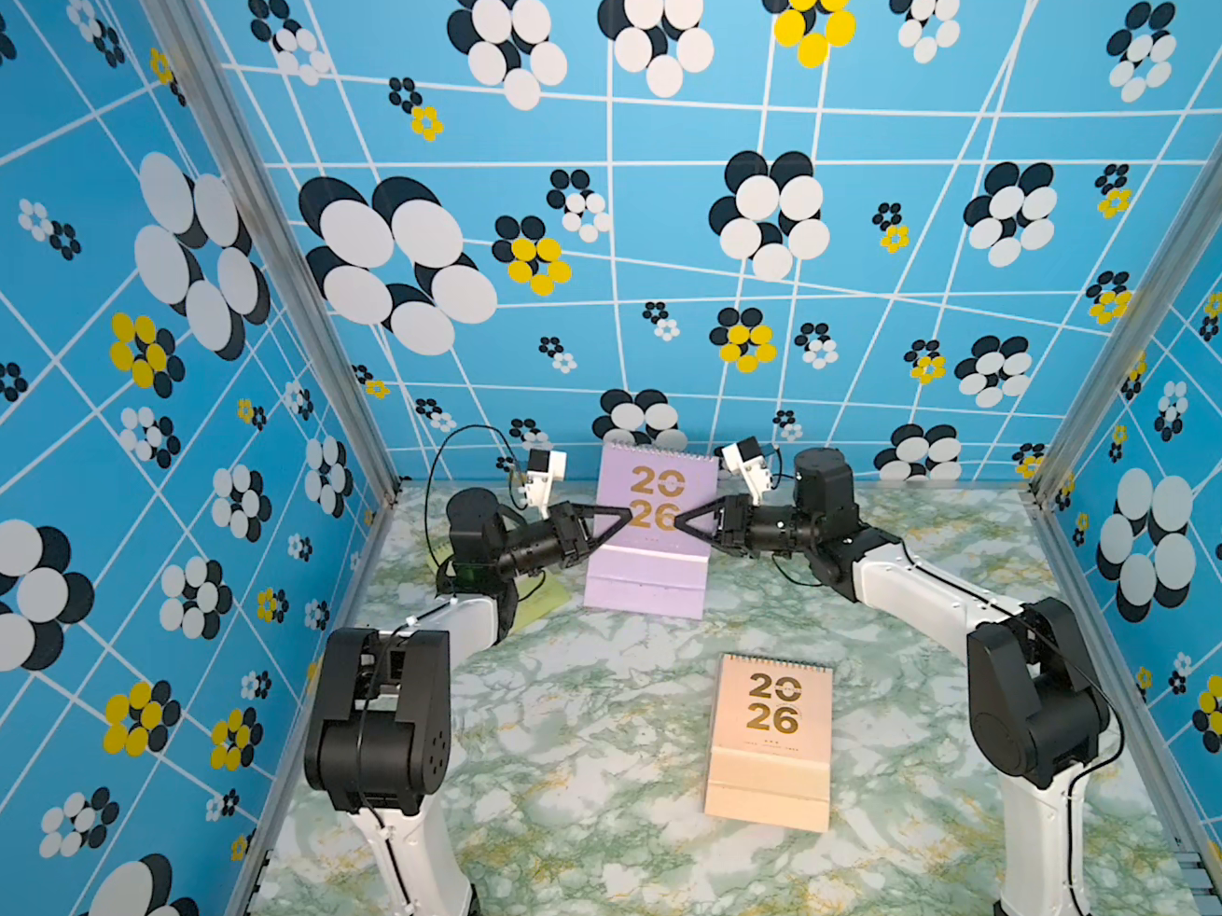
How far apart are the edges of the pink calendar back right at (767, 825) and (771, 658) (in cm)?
21.3
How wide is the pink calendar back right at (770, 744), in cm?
15.6
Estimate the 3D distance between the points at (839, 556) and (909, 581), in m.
0.096
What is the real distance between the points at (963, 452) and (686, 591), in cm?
64.4
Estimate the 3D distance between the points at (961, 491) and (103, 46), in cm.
126.2
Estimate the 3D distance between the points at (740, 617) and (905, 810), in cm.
34.8
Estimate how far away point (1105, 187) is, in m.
0.874
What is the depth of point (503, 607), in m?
0.761
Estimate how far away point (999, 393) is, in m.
1.120
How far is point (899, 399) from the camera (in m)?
1.136
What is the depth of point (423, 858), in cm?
58.2
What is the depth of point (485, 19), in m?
0.745
